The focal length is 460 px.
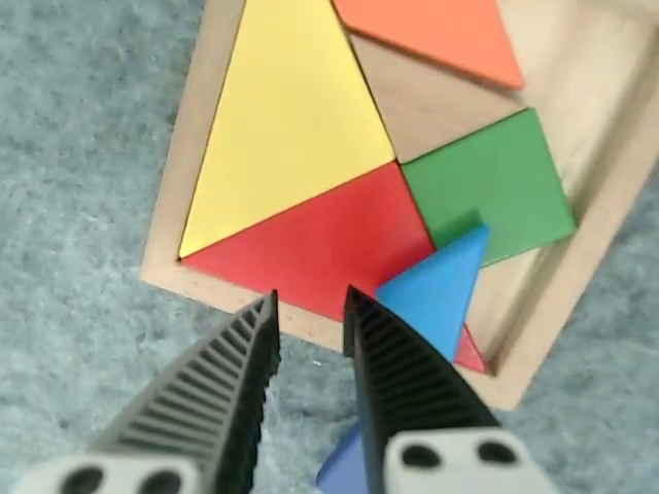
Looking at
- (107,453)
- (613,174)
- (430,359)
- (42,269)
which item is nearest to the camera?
(107,453)

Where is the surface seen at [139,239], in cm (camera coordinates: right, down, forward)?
(-5.9, -0.3, 14.7)

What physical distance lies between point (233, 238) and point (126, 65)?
0.057m

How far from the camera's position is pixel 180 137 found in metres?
0.128

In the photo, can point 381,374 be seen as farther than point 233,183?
No

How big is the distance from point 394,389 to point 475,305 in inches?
2.40

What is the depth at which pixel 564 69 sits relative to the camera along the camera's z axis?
12.1 cm

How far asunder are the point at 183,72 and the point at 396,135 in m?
0.063

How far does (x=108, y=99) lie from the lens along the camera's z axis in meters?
0.135

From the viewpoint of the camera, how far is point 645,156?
0.387 ft

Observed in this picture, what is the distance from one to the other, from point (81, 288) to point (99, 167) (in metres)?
0.042

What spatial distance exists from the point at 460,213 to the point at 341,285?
39 millimetres

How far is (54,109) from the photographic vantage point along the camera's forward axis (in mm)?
138

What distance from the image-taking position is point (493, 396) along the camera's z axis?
0.140 metres

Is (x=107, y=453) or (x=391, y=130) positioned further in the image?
(x=391, y=130)

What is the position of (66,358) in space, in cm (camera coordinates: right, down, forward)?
(-9.1, 3.8, 16.3)

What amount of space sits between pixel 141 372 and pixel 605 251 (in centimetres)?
15.2

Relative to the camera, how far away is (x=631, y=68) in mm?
119

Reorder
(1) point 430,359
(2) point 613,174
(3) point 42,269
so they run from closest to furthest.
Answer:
(1) point 430,359
(2) point 613,174
(3) point 42,269

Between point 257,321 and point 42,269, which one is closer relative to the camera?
point 257,321

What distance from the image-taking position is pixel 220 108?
0.408ft

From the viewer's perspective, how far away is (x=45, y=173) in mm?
144

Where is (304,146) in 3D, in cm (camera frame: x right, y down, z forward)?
(-0.6, -2.7, 12.5)
